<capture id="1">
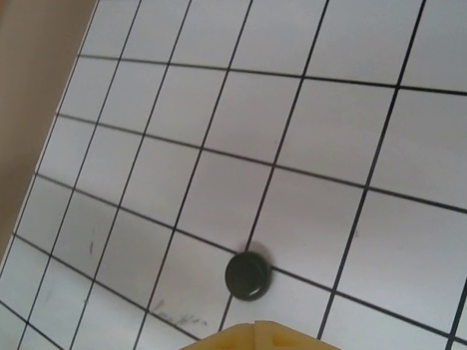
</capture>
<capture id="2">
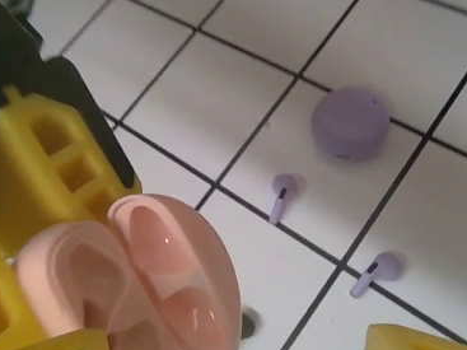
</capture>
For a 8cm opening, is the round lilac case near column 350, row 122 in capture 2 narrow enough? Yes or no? Yes
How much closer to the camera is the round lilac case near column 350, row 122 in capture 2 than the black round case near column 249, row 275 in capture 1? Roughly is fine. 7cm
